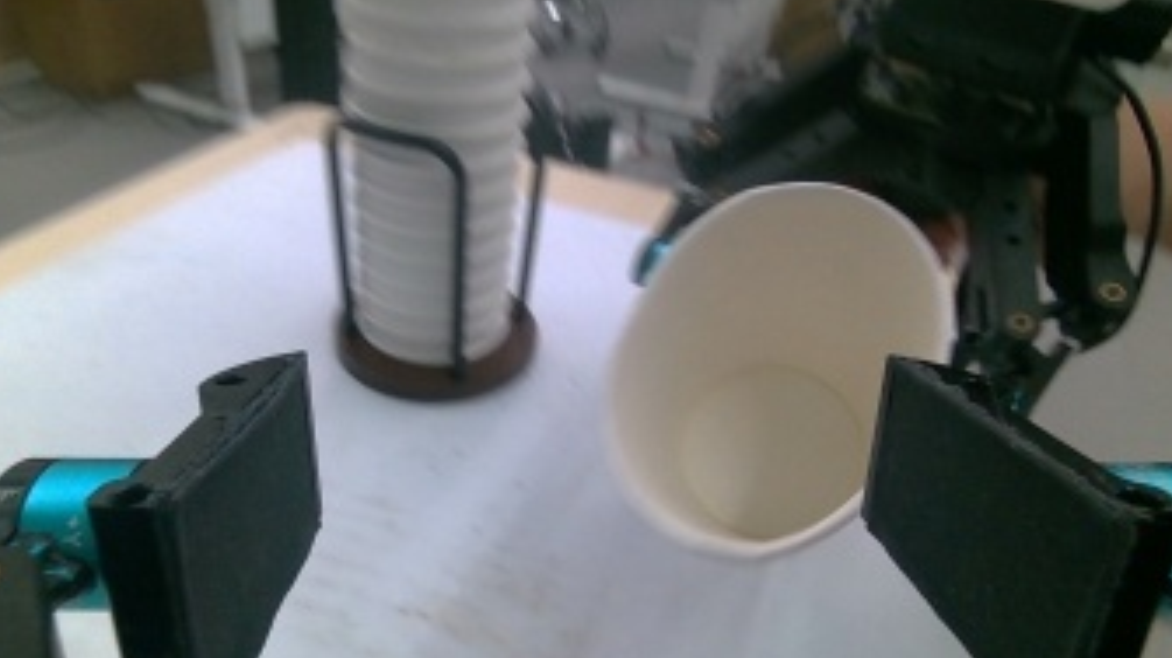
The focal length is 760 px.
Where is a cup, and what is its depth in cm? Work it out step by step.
Position in the image: (799, 288)
Edge pixels: (673, 534), (867, 198)
Span in pixels = sqrt((867 - 673)**2 + (534 - 198)**2) = 388 px
Physical span ~ 8.6 cm
Depth = focal length * physical span / span in pixels = 760 * 8.6 / 388 = 16.8 cm
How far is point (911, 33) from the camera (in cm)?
18.3
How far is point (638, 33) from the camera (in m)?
3.46
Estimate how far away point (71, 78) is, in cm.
226.2
